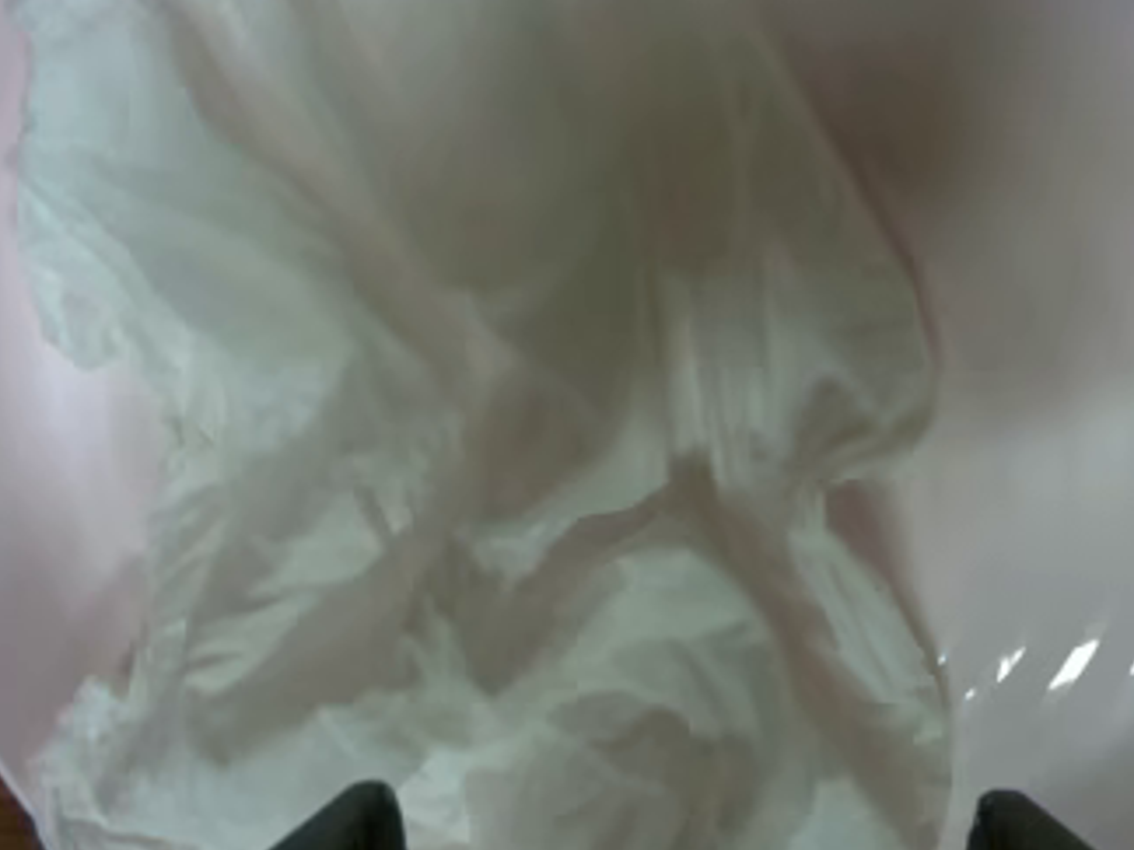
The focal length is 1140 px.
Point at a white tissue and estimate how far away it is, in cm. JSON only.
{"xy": [453, 229], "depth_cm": 11.7}
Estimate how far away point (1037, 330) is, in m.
0.118
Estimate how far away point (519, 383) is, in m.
0.119
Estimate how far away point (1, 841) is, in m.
0.187
